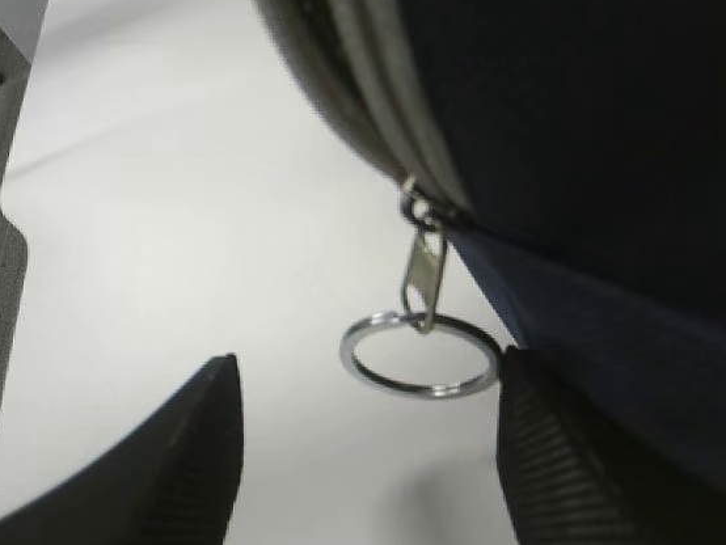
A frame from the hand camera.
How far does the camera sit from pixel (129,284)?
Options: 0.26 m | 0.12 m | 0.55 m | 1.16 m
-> 0.26 m
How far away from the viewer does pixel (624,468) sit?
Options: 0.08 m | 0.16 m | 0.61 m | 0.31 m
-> 0.08 m
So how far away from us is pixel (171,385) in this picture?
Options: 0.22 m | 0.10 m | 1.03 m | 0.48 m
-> 0.22 m
